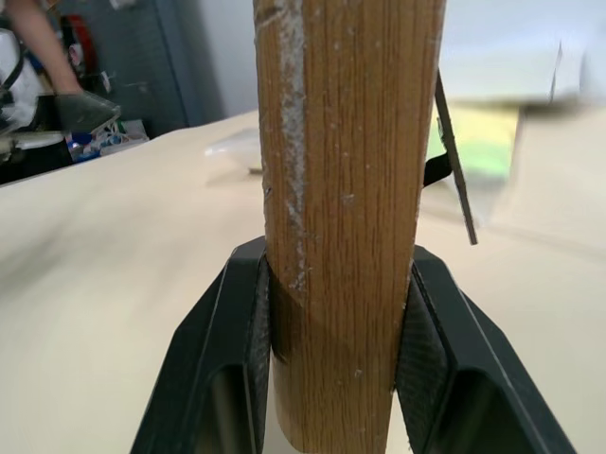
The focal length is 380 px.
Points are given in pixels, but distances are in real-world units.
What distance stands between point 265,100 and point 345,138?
16 millimetres

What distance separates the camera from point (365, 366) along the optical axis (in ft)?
0.249

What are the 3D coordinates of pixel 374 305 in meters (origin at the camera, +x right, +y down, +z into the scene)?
(0.014, 0.015, 0.070)

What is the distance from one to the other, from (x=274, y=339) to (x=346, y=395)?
0.064 feet

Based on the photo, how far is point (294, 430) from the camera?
88 millimetres

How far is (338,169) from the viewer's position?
0.209ft

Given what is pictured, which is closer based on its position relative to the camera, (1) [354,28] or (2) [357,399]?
(1) [354,28]

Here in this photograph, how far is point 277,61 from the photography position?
0.061 meters

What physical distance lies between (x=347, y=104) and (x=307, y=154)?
10mm

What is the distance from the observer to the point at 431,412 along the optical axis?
6.3 cm

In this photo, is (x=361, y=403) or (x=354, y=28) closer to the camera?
(x=354, y=28)

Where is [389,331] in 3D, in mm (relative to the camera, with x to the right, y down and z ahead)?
(18, 21, 73)

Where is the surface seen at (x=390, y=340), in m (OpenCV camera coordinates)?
(0.018, 0.023, 0.074)

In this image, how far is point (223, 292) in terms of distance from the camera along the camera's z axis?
0.227ft

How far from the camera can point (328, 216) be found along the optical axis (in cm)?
6.5

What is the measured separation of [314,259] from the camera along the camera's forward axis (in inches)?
2.66

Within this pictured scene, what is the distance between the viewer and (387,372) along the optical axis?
7.8 centimetres
